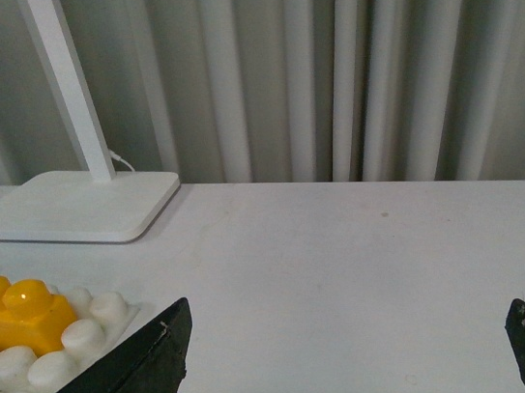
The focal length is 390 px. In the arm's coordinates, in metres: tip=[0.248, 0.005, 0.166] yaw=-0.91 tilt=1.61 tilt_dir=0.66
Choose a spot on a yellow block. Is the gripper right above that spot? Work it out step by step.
Yellow block: pixel (29, 309)
Spot straight below the gripper: below the image
Gap right in the image ~ -0.214 m
Gap up in the image ~ 0.136 m
Image right, in the arm's axes = (cos(yaw), sin(yaw)) = (cos(-0.91), sin(-0.91)) = (0.614, -0.790)
Image up, in the arm's axes = (-sin(yaw), cos(yaw)) = (0.790, 0.614)
Move = gap right * image right + gap up * image up = -0.214 * (0.614, -0.790) + 0.136 * (0.790, 0.614) = (-0.024, 0.253) m
Goal = tip + move = (0.248, 0.005) + (-0.024, 0.253) = (0.224, 0.258) m
Length of the move = sqrt((-0.024)**2 + 0.253**2) = 0.254 m
Lined up (within 0.02 m)? 0.254 >= 0.02, so no
